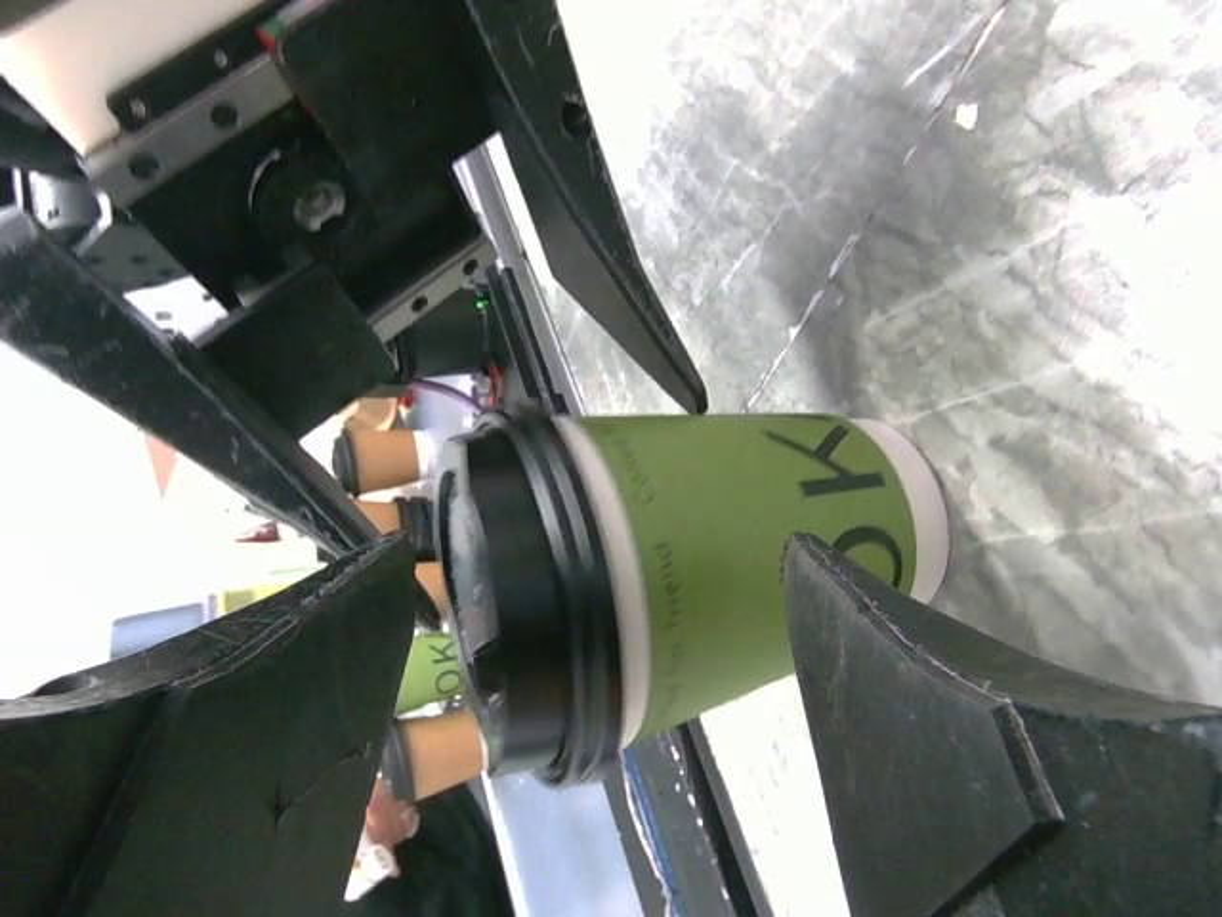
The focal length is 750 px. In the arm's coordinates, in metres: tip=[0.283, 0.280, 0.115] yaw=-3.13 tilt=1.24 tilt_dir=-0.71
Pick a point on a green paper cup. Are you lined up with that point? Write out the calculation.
Green paper cup: pixel (613, 545)
Spot straight below the gripper: (599, 547)
Gap right in the picture ≈ 0.002 m
Gap up in the picture ≈ 0.001 m
Picture right, in the arm's axes = (cos(yaw), sin(yaw)) = (cos(-3.13), sin(-3.13)) = (-1.000, -0.012)
Picture up, in the arm's axes = (-sin(yaw), cos(yaw)) = (0.012, -1.000)
Move = gap right · picture right + gap up · picture up = 0.002 · (-1.000, -0.012) + 0.001 · (0.012, -1.000) = (-0.002, -0.001) m
Goal = tip + move = (0.283, 0.280) + (-0.002, -0.001) = (0.281, 0.279) m
Distance to move = √((-0.002)² + (-0.001)²) = 0.002 m
Lined up (within 0.02 m)? 0.002 < 0.02, so yes
